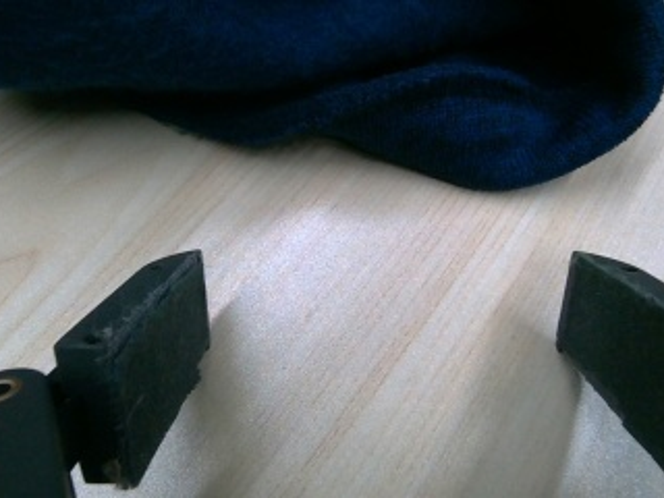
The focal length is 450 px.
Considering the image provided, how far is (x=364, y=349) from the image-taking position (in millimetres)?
101

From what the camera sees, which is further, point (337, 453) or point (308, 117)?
point (308, 117)

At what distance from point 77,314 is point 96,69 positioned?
0.060m

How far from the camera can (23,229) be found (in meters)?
0.117

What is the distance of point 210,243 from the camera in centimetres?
11.4

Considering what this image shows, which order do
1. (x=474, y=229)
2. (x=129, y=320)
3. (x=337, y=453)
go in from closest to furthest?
1. (x=129, y=320)
2. (x=337, y=453)
3. (x=474, y=229)

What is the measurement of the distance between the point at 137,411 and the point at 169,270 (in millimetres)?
24

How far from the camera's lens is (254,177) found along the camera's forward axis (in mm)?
124

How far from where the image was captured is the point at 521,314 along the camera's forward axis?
4.11 inches

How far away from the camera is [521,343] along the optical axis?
101mm

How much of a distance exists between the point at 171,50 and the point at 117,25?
12 mm

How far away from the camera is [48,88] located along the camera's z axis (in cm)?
11.9

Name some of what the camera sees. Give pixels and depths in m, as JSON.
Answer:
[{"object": "garment", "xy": [341, 84], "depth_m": 0.122}]

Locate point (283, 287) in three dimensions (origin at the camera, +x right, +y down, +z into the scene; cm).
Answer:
(-1.2, 0.9, 10.9)

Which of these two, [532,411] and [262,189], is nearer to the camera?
[532,411]

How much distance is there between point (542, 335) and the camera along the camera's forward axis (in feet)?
0.334

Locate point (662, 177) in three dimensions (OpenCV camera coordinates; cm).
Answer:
(9.3, -2.0, 12.3)
